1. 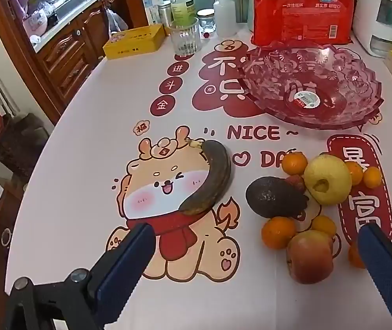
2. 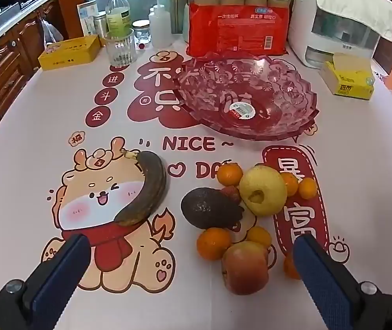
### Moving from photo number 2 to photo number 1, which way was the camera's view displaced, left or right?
left

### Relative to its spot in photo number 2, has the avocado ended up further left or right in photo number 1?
right

